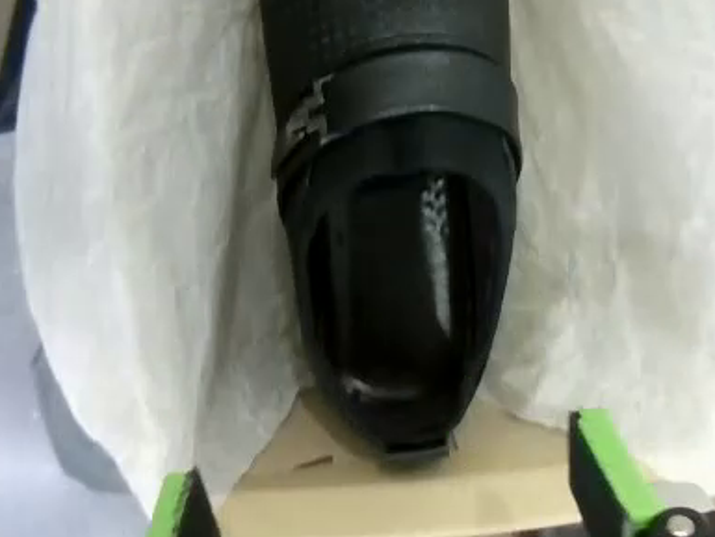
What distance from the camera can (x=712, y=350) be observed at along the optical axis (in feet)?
0.665

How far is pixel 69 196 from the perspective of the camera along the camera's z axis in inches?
7.57

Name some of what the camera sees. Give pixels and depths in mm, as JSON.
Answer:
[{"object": "box wall", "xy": [350, 502], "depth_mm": 231}]

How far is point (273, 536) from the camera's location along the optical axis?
0.214 meters

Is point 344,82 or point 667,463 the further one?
point 667,463

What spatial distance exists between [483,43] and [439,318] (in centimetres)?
9.0

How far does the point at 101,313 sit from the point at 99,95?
0.229 feet

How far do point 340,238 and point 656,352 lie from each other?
0.118 metres

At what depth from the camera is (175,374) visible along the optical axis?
0.662 ft

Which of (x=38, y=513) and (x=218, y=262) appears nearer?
(x=218, y=262)

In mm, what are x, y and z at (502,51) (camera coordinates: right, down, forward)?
(47, -70, 208)

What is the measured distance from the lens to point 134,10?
170mm

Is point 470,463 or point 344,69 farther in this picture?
point 470,463

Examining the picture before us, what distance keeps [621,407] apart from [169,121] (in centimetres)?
18.8

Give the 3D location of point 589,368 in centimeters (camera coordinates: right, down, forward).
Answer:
(8.9, 3.9, 24.8)

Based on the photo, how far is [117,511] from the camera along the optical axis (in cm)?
147.7

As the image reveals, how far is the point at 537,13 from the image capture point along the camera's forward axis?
0.797 feet

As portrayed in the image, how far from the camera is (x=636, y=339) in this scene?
23.1cm
